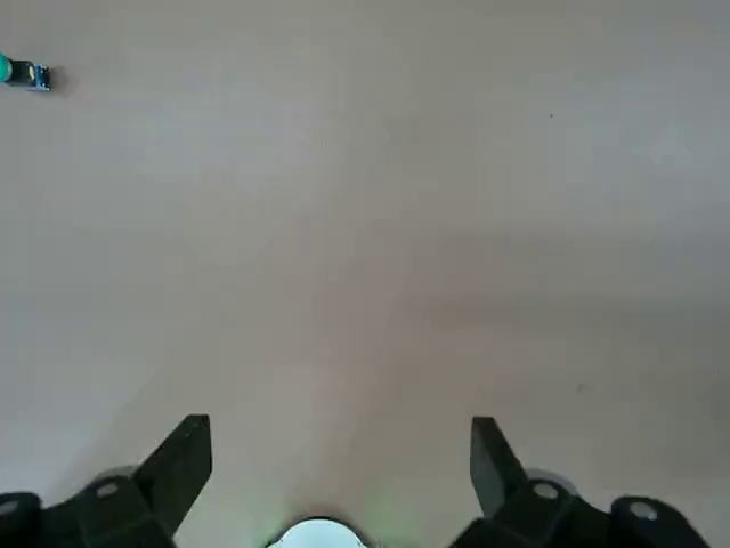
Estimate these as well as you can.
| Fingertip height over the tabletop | 47.7cm |
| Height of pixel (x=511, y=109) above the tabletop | 0.0cm |
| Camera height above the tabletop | 61.8cm |
